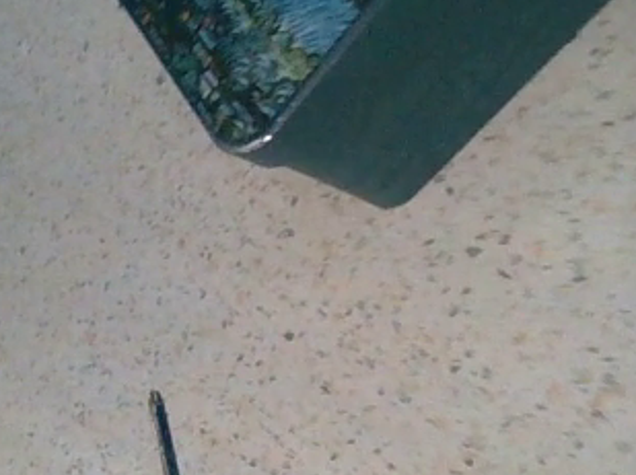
1. how far the surface at (332, 241) from the surface at (97, 406)
Answer in meters. Just the number.
0.133
2. Please determine how far apart the surface at (165, 305) and the surface at (330, 15) are. Answer in meters. Just the number.
0.159
3. Could you figure out which of the surface at (332, 241) and the surface at (97, 406) is farther away?
surface at (97, 406)
4. Which is the more faraway one, the surface at (124, 360) or the surface at (330, 15)?
surface at (124, 360)
5. Do you think the surface at (165, 305) or the surface at (344, 447) is closer to the camera?
surface at (344, 447)
6. Camera distance of the surface at (305, 221), in meters? Just the number.
0.287
